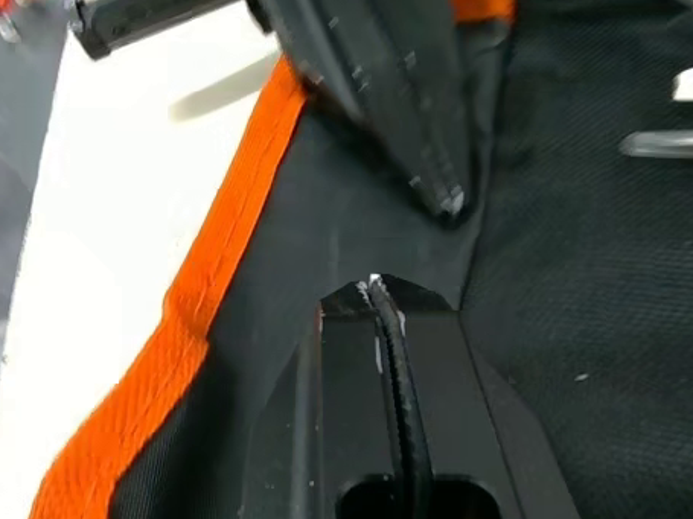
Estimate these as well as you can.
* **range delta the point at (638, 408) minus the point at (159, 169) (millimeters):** -69
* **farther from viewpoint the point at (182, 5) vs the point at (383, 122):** point at (182, 5)
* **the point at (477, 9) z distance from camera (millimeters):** 134
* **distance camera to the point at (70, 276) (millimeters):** 143
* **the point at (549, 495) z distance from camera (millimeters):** 60
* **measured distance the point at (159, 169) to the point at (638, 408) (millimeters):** 122
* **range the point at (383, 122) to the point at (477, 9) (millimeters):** 43
